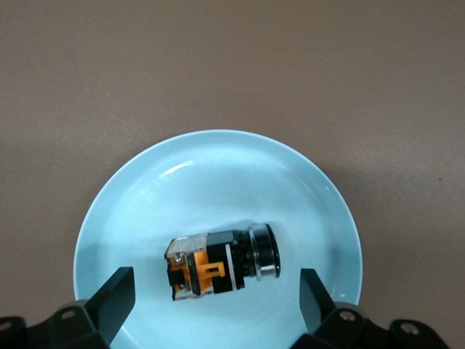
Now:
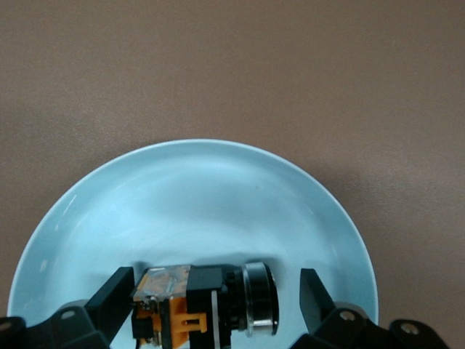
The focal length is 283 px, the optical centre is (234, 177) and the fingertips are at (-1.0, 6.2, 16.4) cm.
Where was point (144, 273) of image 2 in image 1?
[172, 242]
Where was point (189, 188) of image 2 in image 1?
[201, 172]
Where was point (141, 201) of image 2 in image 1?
[163, 185]
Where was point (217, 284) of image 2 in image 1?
[229, 240]
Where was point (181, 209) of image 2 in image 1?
[196, 189]
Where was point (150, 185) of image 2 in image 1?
[168, 173]
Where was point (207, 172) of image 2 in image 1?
[213, 157]
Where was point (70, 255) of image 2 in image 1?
[113, 235]
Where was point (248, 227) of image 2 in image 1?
[251, 198]
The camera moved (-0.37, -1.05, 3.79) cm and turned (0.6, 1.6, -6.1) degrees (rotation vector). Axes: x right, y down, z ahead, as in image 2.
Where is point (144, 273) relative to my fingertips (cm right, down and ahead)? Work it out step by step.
Same point in image 1: (172, 242)
Lens distortion: small
Without the rotation = (172, 242) rotated by (-0.6, -1.6, 6.1) degrees = (157, 238)
Shift in y = 238 - 273 = -35 px
Pixels from centre = 238 - 177 = 61 px
Depth = (focal length * move down - pixels from centre * move ahead) / shift = (283 * (-1.05) - 61 * 3.79) / (-35) = (-297.15 - 231.19) / (-35) = -528.34 / (-35) = 15.1 cm
Right of the camera = (x - centre x) * depth / focal length = (144 - 234) * 15.1 / 283 = -4.8 cm
Down from the camera = (y - centre y) * depth / focal length = (273 - 177) * 15.1 / 283 = 5.1 cm
Offset = (right, down, depth) - fingertips = (-4.8, 5.1, 15.1) - (-1.0, 6.2, 16.4) = (-3.8, -1.1, -1.3) cm
Between the fingers? maybe
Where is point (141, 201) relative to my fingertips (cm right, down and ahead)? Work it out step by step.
Same point in image 1: (163, 185)
Lens distortion: small
Without the rotation = (163, 185) rotated by (-0.6, -1.6, 6.1) degrees = (154, 180)
Shift in y = 180 - 201 = -21 px
Pixels from centre = 180 - 177 = 3 px
Depth = (focal length * move down - pixels from centre * move ahead) / shift = (283 * (-1.05) - 3 * 3.79) / (-21) = (-297.15 - 11.37) / (-21) = -308.52 / (-21) = 14.7 cm
Right of the camera = (x - centre x) * depth / focal length = (141 - 234) * 14.7 / 283 = -4.8 cm
Down from the camera = (y - centre y) * depth / focal length = (201 - 177) * 14.7 / 283 = 1.2 cm
Offset = (right, down, depth) - fingertips = (-4.8, 1.2, 14.7) - (-1.0, 6.2, 16.4) = (-3.8, -5.0, -1.7) cm
Between the fingers? no
